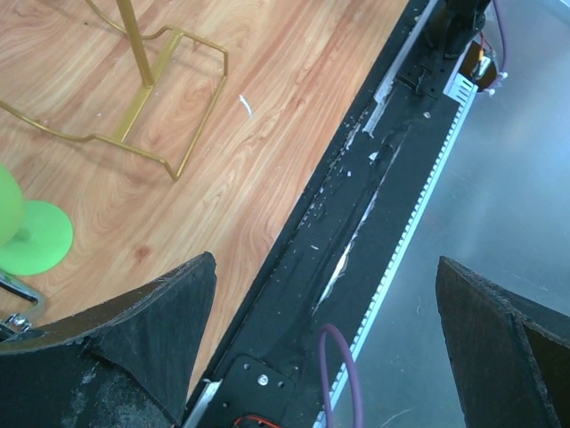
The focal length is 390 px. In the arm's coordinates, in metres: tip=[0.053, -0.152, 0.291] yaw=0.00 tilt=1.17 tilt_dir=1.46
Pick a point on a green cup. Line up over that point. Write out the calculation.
Green cup: at (4, 227)
Where the gripper would land: (257, 300)
Offset right in the picture: about -0.188 m
Offset up in the picture: about 0.039 m
Picture right, in the arm's axes = (cos(yaw), sin(yaw)) = (cos(0.00), sin(0.00)) = (1.000, 0.000)
Picture up, in the arm's axes = (-sin(yaw), cos(yaw)) = (0.000, 1.000)
Move = offset right * picture right + offset up * picture up = -0.188 * (1.000, 0.000) + 0.039 * (0.000, 1.000) = (-0.188, 0.039) m
Target = tip + move = (0.053, -0.152) + (-0.188, 0.039) = (-0.135, -0.113) m
Distance to move = sqrt((-0.188)^2 + 0.039^2) = 0.192 m
Lined up before moving (within 0.02 m)? 0.192 >= 0.02, so no
